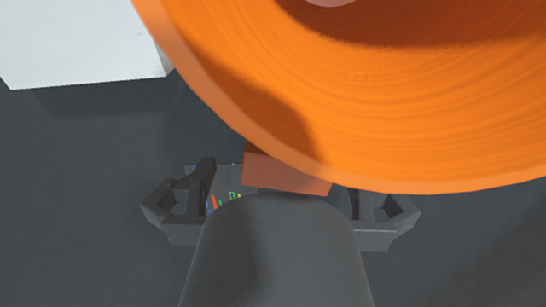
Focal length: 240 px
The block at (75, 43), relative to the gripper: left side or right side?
Should be left.
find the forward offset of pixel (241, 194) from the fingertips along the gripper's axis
It's 0.014 m.
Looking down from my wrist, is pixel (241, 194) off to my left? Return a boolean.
True
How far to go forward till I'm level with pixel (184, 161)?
0.014 m or so.
